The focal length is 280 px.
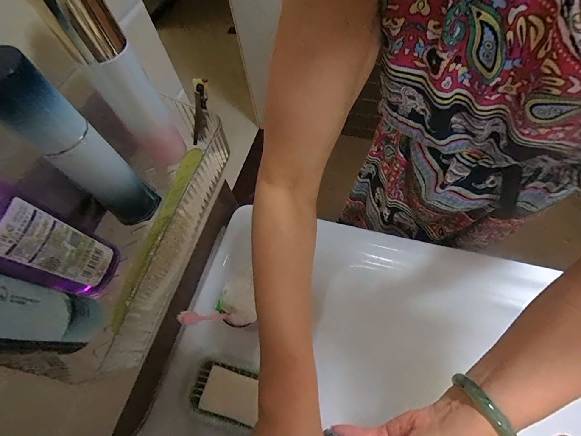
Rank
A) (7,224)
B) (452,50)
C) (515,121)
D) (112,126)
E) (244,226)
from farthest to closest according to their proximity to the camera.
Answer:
1. (244,226)
2. (112,126)
3. (515,121)
4. (452,50)
5. (7,224)

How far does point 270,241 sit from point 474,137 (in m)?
0.270

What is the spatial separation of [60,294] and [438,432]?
0.351 metres

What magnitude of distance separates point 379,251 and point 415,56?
1.188 feet

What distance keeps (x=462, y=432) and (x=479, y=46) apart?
0.330m

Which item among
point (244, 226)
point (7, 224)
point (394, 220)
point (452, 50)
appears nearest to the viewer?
point (7, 224)

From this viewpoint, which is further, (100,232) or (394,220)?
(394,220)

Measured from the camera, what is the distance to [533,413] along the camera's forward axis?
0.808ft

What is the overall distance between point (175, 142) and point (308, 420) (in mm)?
324

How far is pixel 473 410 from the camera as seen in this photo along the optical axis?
0.867ft

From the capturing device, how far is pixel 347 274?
537 mm

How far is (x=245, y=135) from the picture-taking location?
1.844 ft

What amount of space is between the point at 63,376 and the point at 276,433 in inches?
7.09

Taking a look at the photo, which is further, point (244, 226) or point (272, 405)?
point (244, 226)

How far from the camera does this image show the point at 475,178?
0.458m

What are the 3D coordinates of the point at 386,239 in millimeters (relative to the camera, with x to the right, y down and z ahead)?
(183, 42, 531)

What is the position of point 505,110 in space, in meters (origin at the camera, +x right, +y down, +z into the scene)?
(0.194, -0.097, 0.251)

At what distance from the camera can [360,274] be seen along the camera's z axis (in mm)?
536

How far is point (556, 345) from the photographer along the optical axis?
0.254 metres

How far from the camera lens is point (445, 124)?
0.308 metres

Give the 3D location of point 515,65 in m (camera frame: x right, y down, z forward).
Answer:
(0.169, -0.115, 0.209)

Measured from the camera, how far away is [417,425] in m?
0.283

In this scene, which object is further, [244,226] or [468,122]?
[244,226]
